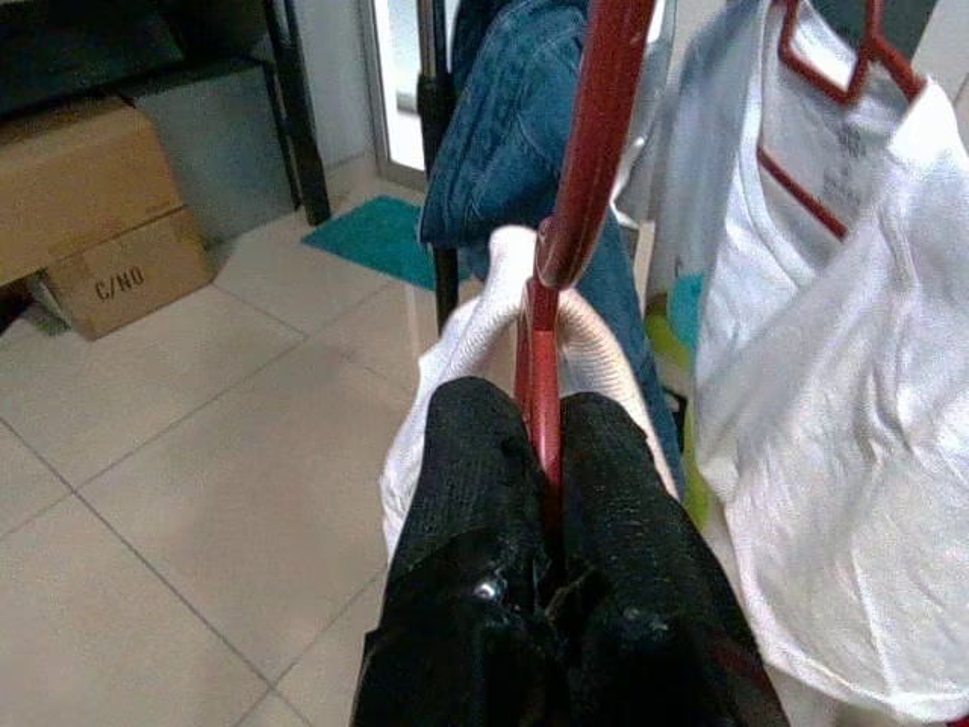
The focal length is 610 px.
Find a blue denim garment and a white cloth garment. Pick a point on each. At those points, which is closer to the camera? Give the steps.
Blue denim garment: at (495, 170), depth ≈ 35.5 cm
White cloth garment: at (833, 355), depth ≈ 30.8 cm
Depths: 30.8 < 35.5
Closer to the camera: white cloth garment
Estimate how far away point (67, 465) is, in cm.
117.3
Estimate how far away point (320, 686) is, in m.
0.833
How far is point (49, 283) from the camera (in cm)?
136.4
